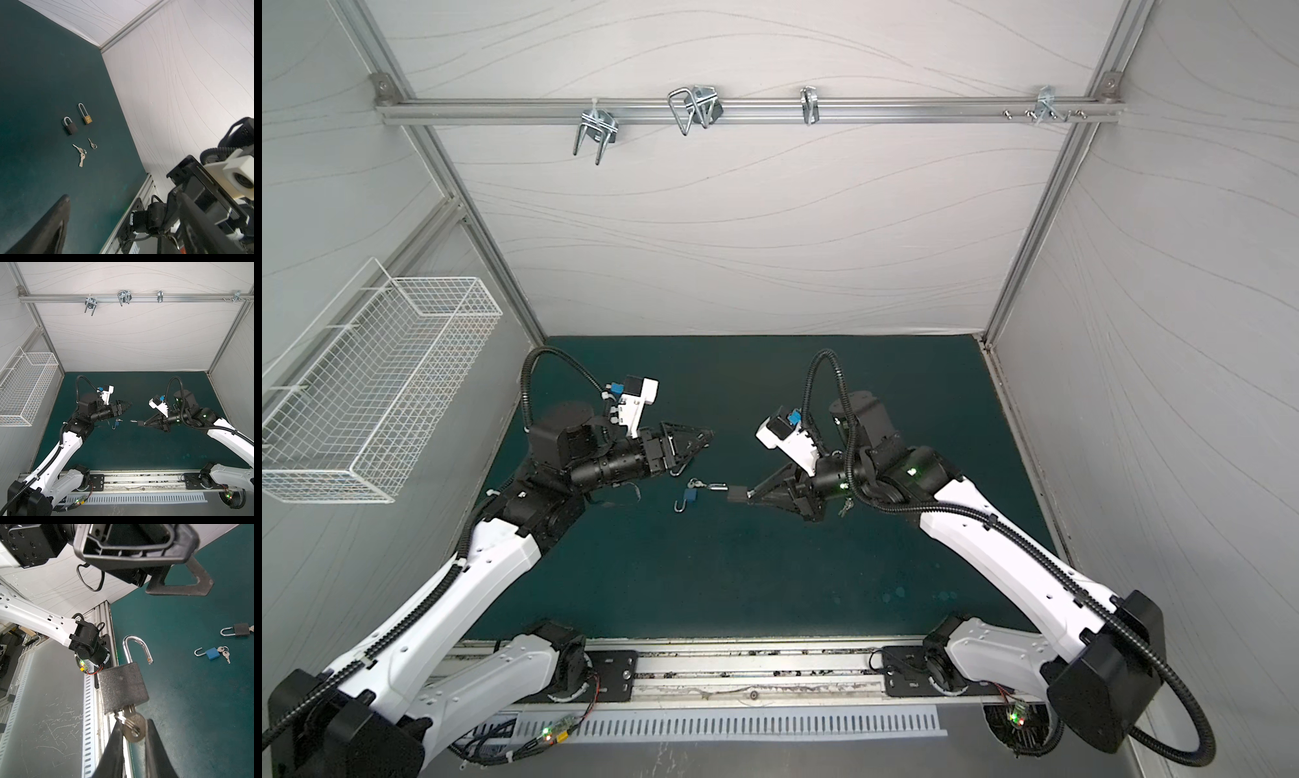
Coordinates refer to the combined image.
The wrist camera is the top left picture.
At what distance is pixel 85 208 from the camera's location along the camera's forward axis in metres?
0.391

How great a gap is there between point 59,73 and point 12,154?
28.0 cm

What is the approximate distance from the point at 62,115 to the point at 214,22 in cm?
71.3

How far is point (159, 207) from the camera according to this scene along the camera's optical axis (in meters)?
0.488

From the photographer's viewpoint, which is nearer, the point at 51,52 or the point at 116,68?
the point at 51,52

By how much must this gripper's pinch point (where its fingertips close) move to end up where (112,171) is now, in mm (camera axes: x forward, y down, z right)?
(441, 108, -52)

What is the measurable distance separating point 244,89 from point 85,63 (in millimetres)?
678

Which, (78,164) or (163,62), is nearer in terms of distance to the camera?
(78,164)

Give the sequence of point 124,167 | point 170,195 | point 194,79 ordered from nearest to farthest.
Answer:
point 170,195 < point 124,167 < point 194,79

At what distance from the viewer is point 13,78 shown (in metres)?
0.328

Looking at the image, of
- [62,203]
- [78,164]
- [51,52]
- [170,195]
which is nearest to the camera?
[62,203]

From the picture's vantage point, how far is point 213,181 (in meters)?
0.210

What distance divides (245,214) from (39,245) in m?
0.243

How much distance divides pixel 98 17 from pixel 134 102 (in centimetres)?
41.0

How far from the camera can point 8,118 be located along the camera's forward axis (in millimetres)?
295

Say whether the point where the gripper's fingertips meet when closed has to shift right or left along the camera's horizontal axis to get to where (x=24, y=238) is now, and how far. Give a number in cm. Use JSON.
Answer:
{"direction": "left", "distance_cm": 4.1}

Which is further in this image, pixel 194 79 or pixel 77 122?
pixel 194 79

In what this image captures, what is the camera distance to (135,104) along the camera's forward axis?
2.613ft

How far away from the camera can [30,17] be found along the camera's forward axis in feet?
1.416

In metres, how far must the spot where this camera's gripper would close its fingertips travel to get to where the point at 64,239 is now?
0.039

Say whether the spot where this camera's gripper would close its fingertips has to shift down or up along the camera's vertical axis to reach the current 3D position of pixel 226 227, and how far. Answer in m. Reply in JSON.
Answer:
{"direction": "down", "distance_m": 0.081}

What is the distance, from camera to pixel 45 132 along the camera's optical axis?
0.357 m

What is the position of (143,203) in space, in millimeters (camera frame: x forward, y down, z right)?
(649, 318, 71)

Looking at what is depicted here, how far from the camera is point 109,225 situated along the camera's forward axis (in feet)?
1.457

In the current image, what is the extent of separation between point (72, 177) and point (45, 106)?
193mm

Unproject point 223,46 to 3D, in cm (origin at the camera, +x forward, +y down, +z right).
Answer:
(60.6, -31.9, 40.8)

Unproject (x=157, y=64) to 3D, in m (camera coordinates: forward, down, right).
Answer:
(0.721, -0.299, 0.153)
